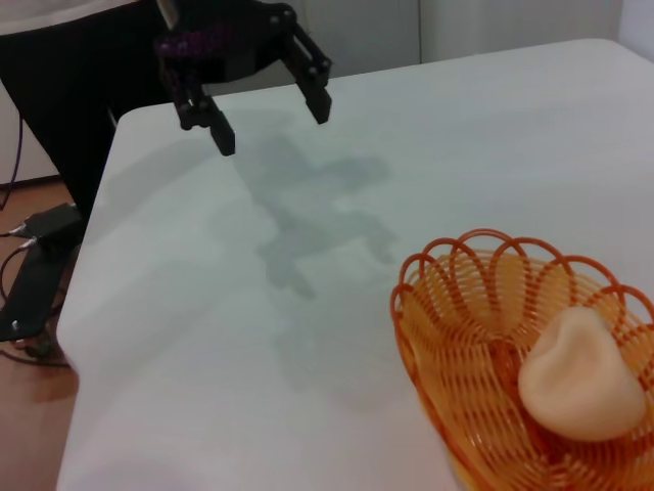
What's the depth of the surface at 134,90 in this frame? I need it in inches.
41.0 in
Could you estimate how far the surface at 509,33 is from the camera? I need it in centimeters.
104.4 cm
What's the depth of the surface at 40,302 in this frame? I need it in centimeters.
129.7 cm
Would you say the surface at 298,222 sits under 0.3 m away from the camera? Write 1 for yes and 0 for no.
0
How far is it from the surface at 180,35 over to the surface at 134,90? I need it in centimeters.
76.4 cm
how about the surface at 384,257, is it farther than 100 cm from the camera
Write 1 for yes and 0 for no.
0
